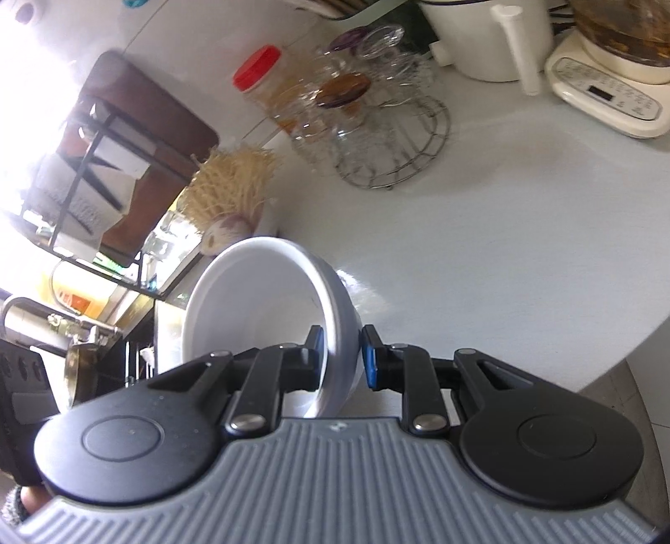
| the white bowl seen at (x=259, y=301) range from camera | 18.6 centimetres. |
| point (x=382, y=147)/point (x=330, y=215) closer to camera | Point (x=382, y=147). |
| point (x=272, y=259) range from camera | 16.4 centimetres. |
